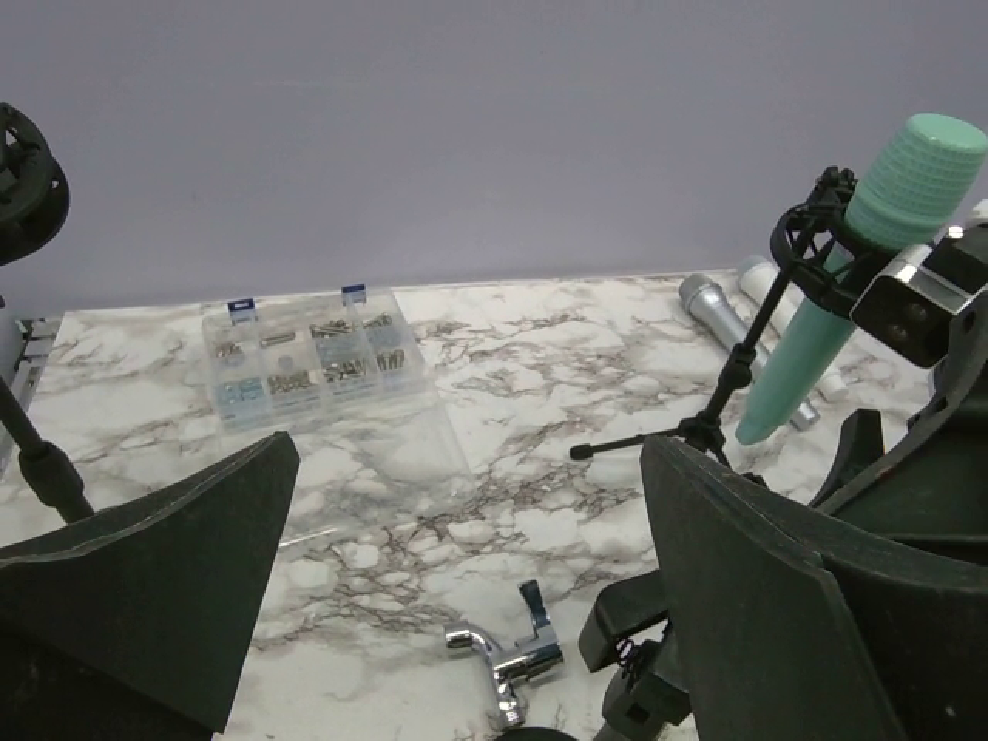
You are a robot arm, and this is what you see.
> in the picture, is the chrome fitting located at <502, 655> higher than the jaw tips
no
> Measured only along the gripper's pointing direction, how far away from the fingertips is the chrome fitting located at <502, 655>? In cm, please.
about 4.3cm
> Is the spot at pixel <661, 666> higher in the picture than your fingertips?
no
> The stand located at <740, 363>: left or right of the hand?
right
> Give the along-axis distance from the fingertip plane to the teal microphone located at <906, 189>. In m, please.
about 0.165m
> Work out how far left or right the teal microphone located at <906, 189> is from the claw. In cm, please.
right 19.7cm
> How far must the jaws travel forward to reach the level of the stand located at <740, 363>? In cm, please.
about 23.6cm
